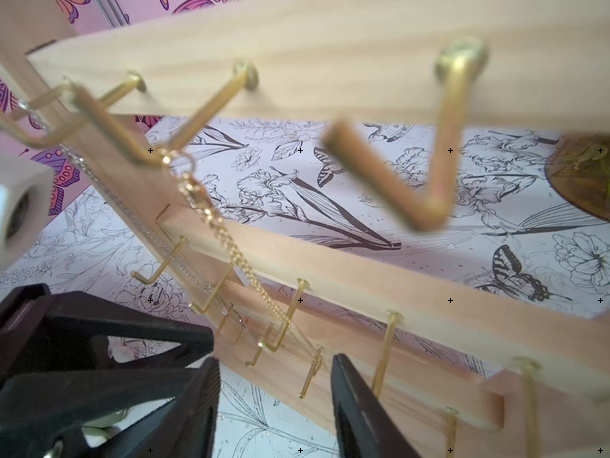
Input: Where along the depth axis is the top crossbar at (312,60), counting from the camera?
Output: The top crossbar at (312,60) sits about 61mm away.
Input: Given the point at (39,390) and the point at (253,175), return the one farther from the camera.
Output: Farther: the point at (253,175)
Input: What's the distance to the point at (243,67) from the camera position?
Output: 67mm, roughly.
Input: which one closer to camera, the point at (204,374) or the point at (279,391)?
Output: It's the point at (204,374).
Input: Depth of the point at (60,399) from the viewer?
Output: Roughly 83mm from the viewpoint.
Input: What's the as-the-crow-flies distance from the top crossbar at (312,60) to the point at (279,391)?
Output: approx 260mm
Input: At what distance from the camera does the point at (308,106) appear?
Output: About 69mm.
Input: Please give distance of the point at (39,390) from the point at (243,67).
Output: Straight line: 124mm.
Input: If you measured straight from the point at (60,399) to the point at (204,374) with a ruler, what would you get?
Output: Around 57mm.
